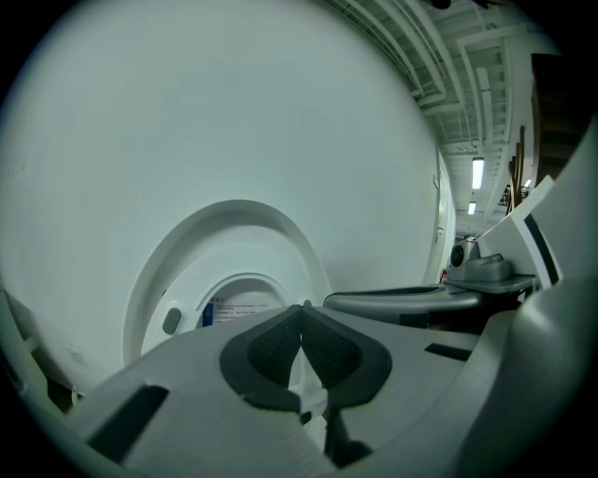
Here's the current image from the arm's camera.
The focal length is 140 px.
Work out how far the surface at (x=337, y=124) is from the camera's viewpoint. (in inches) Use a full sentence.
Along the camera's viewing axis, the surface at (x=337, y=124) is 14.0 inches out.

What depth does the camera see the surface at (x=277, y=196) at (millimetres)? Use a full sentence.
The surface at (x=277, y=196) is at a depth of 279 millimetres.

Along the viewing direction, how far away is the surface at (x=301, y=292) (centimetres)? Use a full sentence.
The distance from the camera to the surface at (x=301, y=292) is 31.3 centimetres.

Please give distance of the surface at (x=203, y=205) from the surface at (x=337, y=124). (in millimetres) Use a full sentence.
distance from the surface at (x=203, y=205) to the surface at (x=337, y=124) is roughly 430 millimetres

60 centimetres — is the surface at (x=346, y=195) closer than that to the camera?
yes

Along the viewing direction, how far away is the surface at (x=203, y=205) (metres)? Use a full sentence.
The distance from the camera to the surface at (x=203, y=205) is 0.190 metres.

